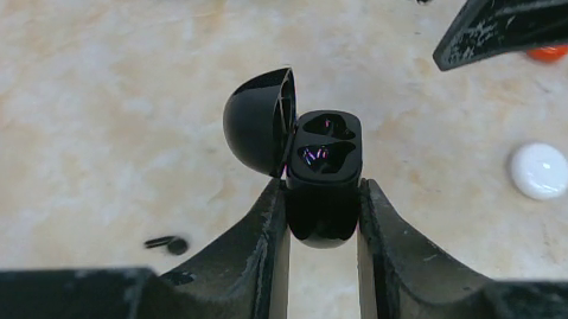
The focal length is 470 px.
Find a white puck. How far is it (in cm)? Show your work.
Position in the image: (540, 171)
Endpoints: (533, 143), (547, 199)
Size in pixels = sqrt((547 - 533)^2 + (199 - 143)^2) = 58 px
Real size ≈ 4.7 cm
Depth = focal length * real size / size in pixels = 470 * 4.7 / 58 = 38.1 cm
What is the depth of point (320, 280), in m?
0.344
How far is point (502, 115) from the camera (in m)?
0.420
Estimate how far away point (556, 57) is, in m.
0.445
